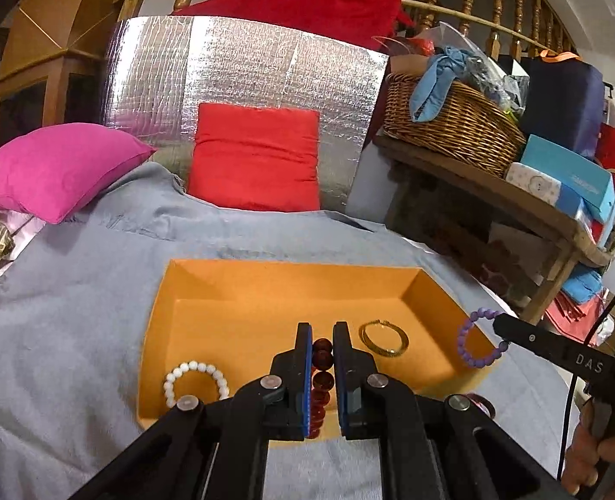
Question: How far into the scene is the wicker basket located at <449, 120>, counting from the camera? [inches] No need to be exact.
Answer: Around 22 in.

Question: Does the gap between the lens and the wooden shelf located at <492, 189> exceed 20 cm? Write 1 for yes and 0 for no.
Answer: 1

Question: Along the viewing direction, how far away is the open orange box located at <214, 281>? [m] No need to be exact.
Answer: Around 0.31 m.

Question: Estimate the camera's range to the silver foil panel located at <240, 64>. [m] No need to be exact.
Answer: Around 0.70 m.

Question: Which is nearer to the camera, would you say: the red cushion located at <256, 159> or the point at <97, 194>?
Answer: The point at <97, 194>.

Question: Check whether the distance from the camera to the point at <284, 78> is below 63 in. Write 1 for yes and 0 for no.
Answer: 1

